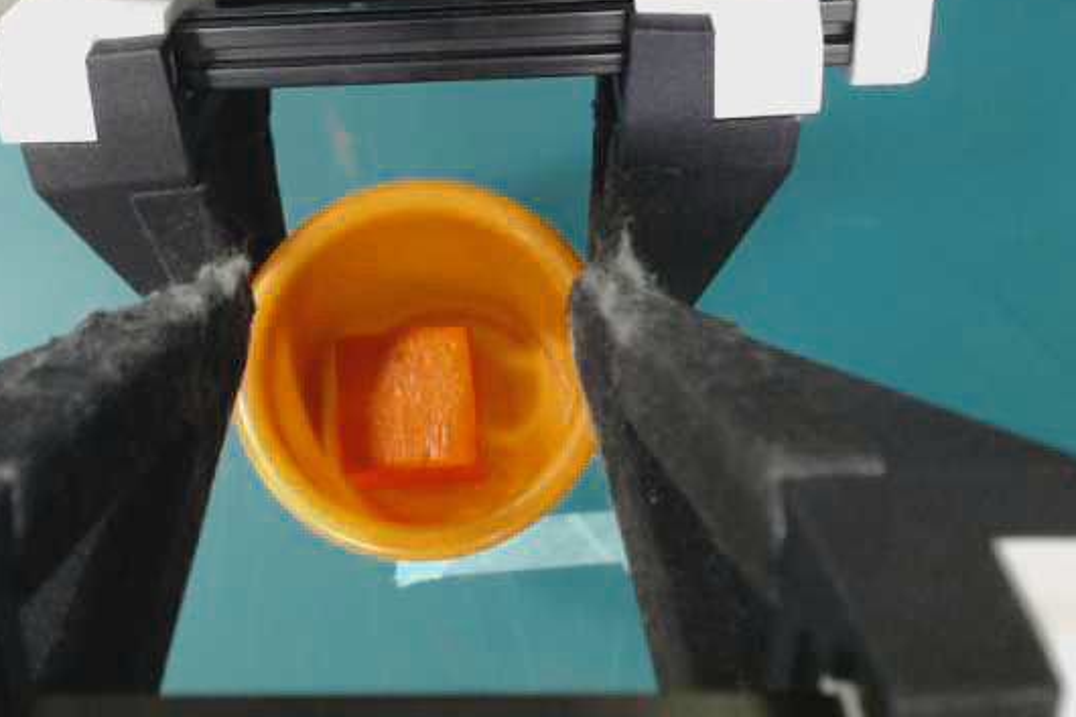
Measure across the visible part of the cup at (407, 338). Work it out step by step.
Physical size: about 4.6 cm
Opposite edges: (393, 183), (428, 559)
Apparent size = sqrt((428 - 393)^2 + (559 - 183)^2) = 378 px
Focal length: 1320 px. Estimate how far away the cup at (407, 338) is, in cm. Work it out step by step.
Distance from the camera = focal length * physical size / apparent size = 1320 * 4.6 / 378 = 16.1 cm
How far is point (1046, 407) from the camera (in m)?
0.277
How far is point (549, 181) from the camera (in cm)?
30.6
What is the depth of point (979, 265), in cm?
28.5
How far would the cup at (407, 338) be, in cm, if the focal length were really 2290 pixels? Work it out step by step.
Distance from the camera = focal length * physical size / apparent size = 2290 * 4.6 / 378 = 27.9 cm
